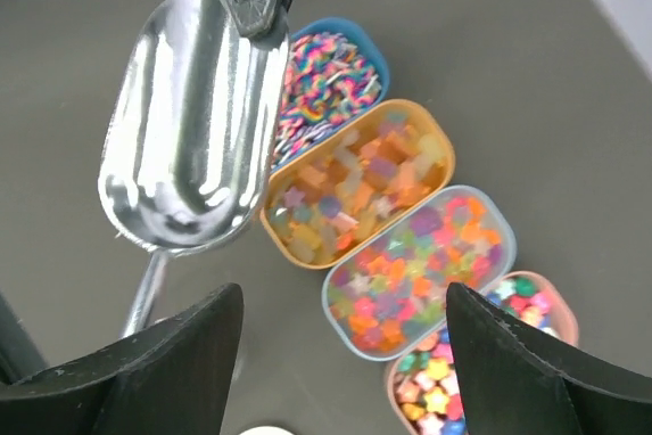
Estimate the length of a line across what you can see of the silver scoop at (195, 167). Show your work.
True size: about 5.6 cm
Edges: (103, 148), (266, 183)
Size in the image = sqrt((266 - 103)^2 + (183 - 148)^2) = 167 px
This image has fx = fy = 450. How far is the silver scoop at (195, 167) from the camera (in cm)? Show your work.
Depth = focal length * true size / size in the image = 450 * 5.6 / 167 = 15.1 cm
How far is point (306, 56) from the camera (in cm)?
43.3
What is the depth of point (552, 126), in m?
0.49
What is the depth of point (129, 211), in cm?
15.1
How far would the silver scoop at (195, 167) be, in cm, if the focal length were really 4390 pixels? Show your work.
Depth = focal length * true size / size in the image = 4390 * 5.6 / 167 = 147.2 cm
